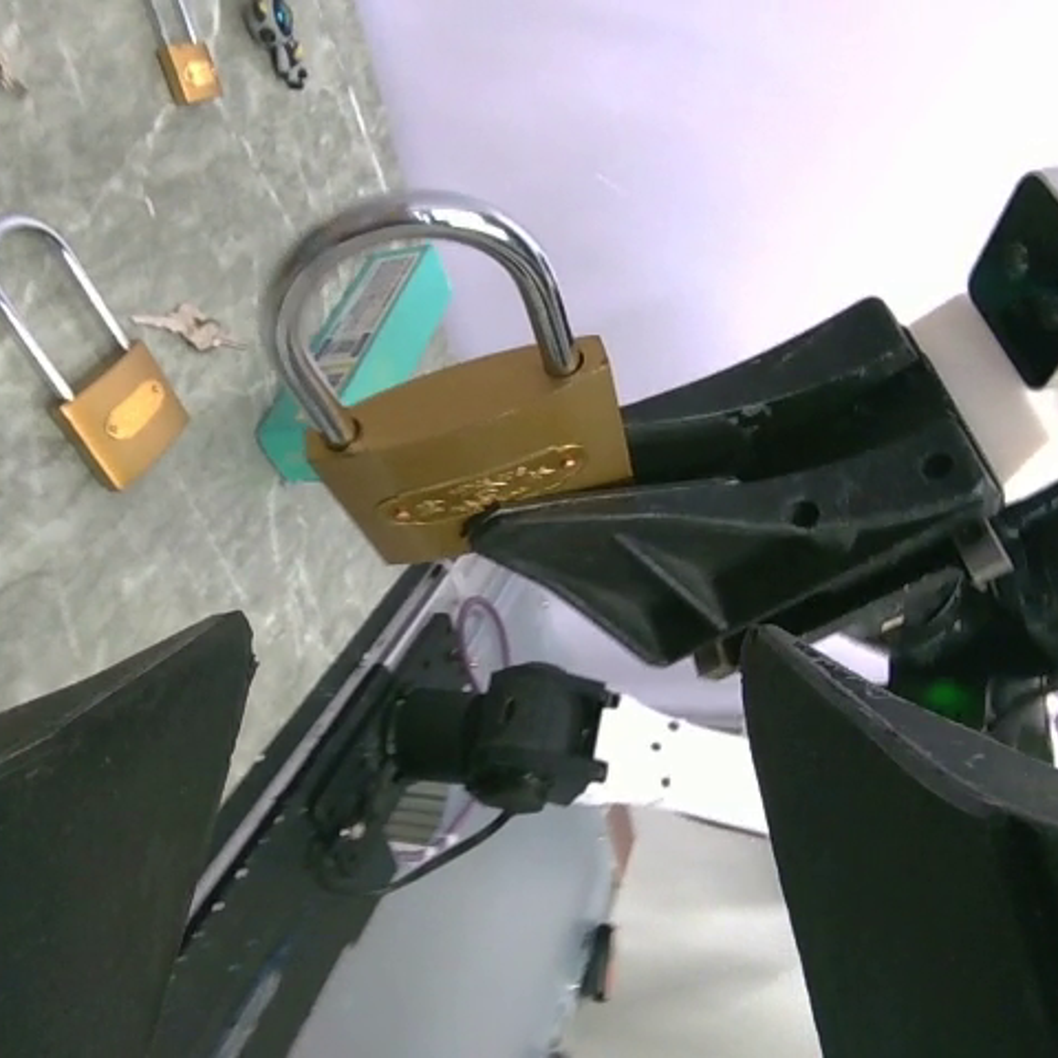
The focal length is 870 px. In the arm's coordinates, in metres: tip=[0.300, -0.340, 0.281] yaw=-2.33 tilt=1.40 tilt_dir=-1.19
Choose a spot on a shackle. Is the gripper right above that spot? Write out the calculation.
Shackle: pixel (406, 214)
Going straight down, the gripper lands: left of the image
Error right in the image ≈ -0.027 m (measured parallel to the ground, though from here the point appears right of the landing spot)
Error up in the image ≈ 0.067 m
Image right, in the arm's axes = (cos(yaw), sin(yaw)) = (cos(-2.33), sin(-2.33)) = (-0.688, -0.725)
Image up, in the arm's axes = (-sin(yaw), cos(yaw)) = (0.725, -0.688)
Move = error right * image right + error up * image up = -0.027 * (-0.688, -0.725) + 0.067 * (0.725, -0.688) = (0.067, -0.027) m
New position = tip + move = (0.300, -0.340) + (0.067, -0.027) = (0.367, -0.367) m
Distance to move = sqrt(0.067^2 + (-0.027)^2) = 0.072 m
Lined up (within 0.02 m)? 0.072 >= 0.02, so no
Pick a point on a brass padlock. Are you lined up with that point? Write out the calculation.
Brass padlock: pixel (519, 424)
Going straight down, the gripper lands: left of the image
Error right in the image ≈ 0.027 m
Error up in the image ≈ 0.049 m
Image right, in the arm's axes = (cos(yaw), sin(yaw)) = (cos(-2.33), sin(-2.33)) = (-0.688, -0.725)
Image up, in the arm's axes = (-sin(yaw), cos(yaw)) = (0.725, -0.688)
Move = error right * image right + error up * image up = 0.027 * (-0.688, -0.725) + 0.049 * (0.725, -0.688) = (0.017, -0.053) m
New position = tip + move = (0.300, -0.340) + (0.017, -0.053) = (0.317, -0.393) m
Distance to move = sqrt(0.017^2 + (-0.053)^2) = 0.056 m
Lined up (within 0.02 m)? 0.056 >= 0.02, so no
